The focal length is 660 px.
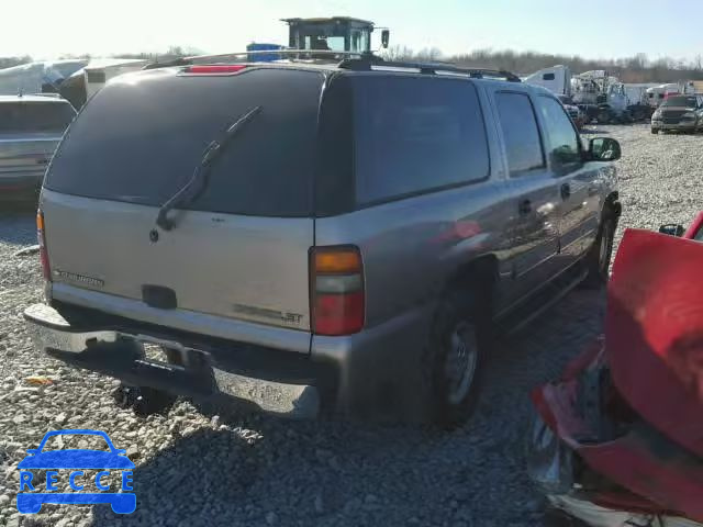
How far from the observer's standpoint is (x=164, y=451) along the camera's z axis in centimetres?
349

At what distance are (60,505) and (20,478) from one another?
0.35 m

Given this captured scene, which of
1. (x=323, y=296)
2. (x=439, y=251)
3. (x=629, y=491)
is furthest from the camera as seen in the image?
(x=439, y=251)

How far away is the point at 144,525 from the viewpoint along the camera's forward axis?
2.90 m

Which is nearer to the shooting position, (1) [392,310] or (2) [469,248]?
(1) [392,310]

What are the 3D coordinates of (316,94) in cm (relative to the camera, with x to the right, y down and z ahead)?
(-15, -73, 287)

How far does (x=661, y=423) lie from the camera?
226 centimetres

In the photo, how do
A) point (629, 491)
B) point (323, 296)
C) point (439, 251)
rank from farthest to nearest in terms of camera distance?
point (439, 251) > point (323, 296) > point (629, 491)

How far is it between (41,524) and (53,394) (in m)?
1.31

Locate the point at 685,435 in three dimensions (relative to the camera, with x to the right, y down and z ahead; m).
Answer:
(1.09, 0.56, 2.17)

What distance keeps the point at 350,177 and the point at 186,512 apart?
1667mm

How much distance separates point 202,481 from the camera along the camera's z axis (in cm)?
322

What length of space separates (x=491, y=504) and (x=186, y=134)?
2198mm

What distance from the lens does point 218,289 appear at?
9.51ft

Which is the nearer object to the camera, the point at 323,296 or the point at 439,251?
the point at 323,296

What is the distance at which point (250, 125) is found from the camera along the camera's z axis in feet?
9.48

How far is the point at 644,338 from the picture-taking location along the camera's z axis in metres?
2.47

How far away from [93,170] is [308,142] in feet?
3.96

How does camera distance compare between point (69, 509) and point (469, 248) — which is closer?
point (69, 509)

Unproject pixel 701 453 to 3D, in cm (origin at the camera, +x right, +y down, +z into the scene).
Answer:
(112, 61, 213)

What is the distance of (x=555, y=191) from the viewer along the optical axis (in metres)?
4.75

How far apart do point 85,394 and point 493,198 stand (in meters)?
2.74

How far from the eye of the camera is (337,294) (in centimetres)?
272
